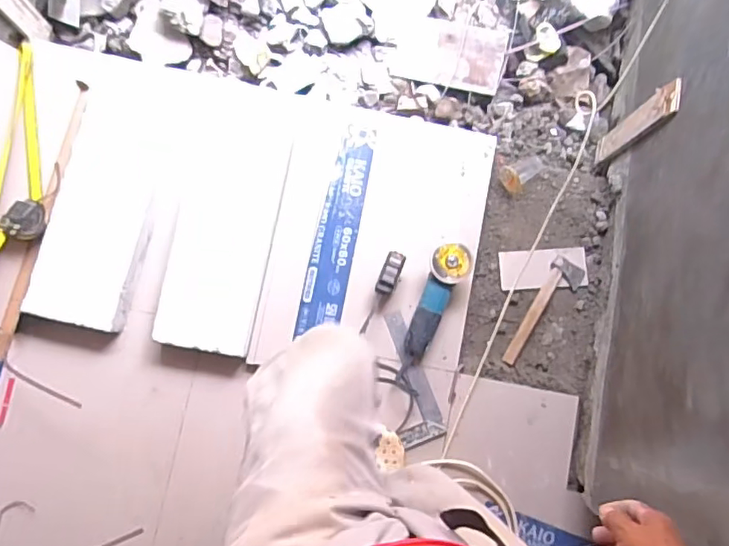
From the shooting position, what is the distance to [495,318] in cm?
131.1

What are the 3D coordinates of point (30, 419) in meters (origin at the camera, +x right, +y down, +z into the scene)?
(-0.731, 0.321, 1.259)

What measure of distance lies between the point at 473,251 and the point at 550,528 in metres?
0.646

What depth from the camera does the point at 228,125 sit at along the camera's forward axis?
4.481ft

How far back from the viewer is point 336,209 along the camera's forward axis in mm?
1308

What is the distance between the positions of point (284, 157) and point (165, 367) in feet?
1.821

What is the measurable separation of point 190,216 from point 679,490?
1.080 metres

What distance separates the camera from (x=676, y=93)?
1.063m

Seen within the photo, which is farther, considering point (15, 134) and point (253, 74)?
point (253, 74)

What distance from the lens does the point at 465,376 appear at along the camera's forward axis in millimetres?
1270

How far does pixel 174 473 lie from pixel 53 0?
113.7cm

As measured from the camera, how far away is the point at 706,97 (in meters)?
0.976

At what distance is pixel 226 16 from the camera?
140.4 cm

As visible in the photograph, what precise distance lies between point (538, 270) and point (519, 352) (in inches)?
7.92

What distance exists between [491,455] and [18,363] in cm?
106.3

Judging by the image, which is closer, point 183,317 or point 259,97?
point 183,317

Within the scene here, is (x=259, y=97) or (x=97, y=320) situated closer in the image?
(x=97, y=320)

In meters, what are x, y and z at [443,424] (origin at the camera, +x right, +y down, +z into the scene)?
(0.180, 0.344, 1.258)

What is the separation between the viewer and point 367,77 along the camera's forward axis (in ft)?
4.737

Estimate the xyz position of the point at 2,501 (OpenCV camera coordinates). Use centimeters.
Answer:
(-77.7, 49.3, 123.7)

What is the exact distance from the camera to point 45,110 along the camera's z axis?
1.263 m
